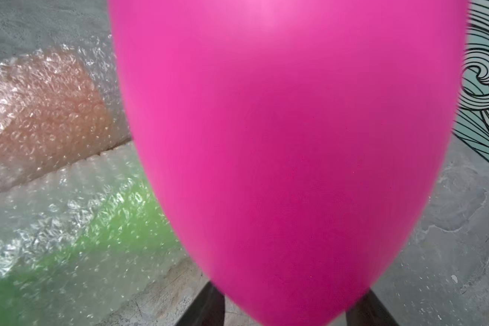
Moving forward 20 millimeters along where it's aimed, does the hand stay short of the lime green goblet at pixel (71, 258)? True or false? true
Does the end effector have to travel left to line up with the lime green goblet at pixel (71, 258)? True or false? true
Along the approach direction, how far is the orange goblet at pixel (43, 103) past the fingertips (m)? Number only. 0.128
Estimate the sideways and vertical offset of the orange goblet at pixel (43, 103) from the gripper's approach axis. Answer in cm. 18.8 left / 3.1 up
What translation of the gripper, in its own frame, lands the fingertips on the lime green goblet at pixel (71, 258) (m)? 0.125 left / 0.032 down / 0.043 forward
